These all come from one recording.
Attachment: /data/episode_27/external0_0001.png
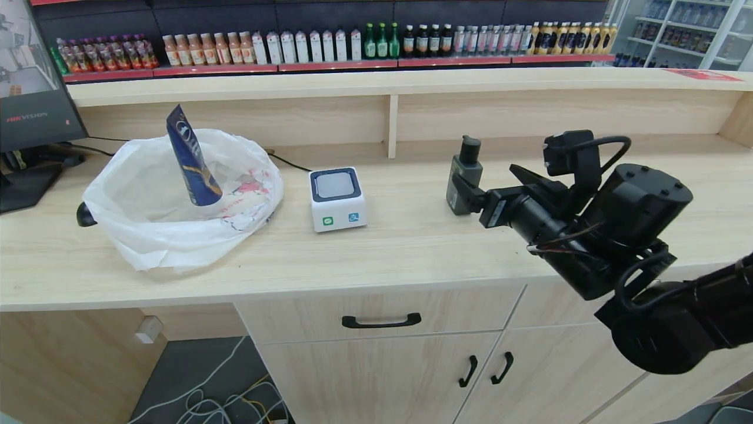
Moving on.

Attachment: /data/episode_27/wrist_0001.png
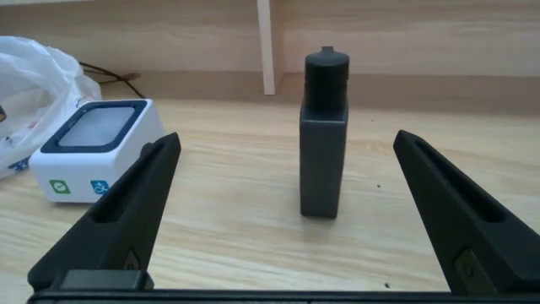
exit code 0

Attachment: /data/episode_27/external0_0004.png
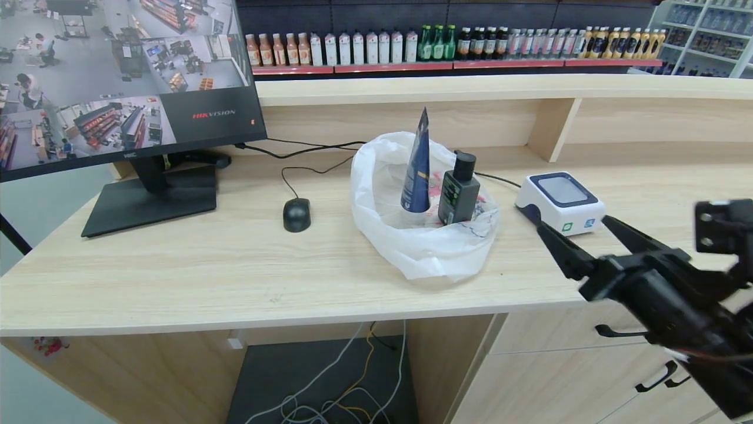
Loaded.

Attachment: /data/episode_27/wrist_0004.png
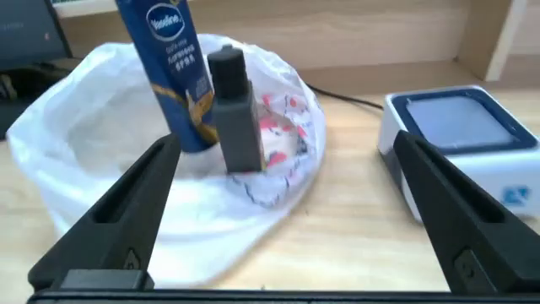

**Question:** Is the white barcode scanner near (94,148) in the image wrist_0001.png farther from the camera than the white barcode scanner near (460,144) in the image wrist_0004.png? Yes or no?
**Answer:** yes

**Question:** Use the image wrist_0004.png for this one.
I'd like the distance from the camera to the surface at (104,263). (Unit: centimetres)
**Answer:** 6.5 cm

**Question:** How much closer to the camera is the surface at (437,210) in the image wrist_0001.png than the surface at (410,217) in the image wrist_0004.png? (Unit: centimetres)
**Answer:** 15.8 cm

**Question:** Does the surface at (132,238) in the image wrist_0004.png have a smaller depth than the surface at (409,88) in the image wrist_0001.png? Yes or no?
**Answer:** yes

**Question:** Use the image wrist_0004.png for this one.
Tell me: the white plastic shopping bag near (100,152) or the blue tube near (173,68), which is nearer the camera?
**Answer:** the blue tube

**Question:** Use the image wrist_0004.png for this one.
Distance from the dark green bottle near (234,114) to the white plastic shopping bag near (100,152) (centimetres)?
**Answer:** 17.8 cm

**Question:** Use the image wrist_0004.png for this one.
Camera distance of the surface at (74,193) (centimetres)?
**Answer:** 22.6 cm

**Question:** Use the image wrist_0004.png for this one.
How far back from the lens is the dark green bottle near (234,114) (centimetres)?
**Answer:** 24.2 cm

